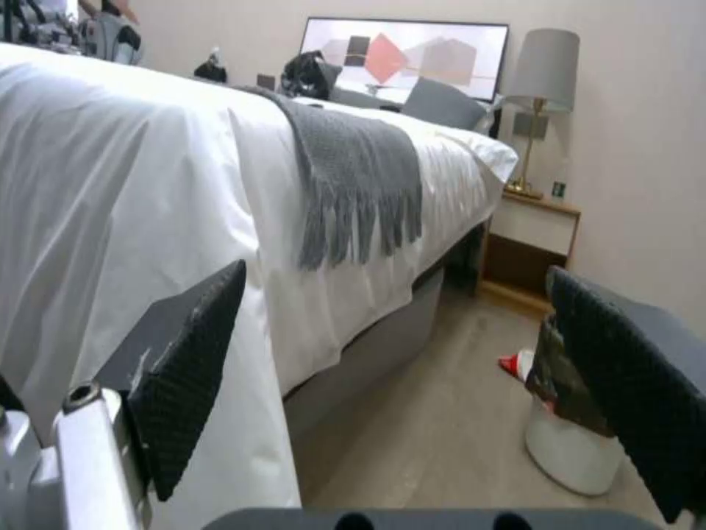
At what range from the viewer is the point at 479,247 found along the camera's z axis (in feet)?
6.686

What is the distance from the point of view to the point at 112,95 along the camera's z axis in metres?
0.388

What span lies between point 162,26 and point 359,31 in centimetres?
200.1

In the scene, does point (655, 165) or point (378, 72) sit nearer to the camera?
point (655, 165)

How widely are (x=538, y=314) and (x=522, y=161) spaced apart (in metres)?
0.638

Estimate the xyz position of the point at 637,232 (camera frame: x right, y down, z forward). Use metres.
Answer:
(1.431, -0.135, 1.784)

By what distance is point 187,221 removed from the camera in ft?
1.105

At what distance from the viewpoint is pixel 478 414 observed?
3.390 feet

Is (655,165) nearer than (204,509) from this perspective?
No

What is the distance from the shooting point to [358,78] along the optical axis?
2253 millimetres

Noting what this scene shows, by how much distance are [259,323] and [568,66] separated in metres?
1.862

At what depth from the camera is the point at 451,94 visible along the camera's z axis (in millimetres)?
1820

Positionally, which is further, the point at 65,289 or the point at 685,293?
the point at 685,293

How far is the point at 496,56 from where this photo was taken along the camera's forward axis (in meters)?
1.913

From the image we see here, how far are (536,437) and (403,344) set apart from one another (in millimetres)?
413

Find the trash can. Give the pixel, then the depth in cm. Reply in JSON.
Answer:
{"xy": [571, 433], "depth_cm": 82.1}

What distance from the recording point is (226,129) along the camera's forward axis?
0.371 meters

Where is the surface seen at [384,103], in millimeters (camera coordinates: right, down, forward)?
(181, -670, 1956)
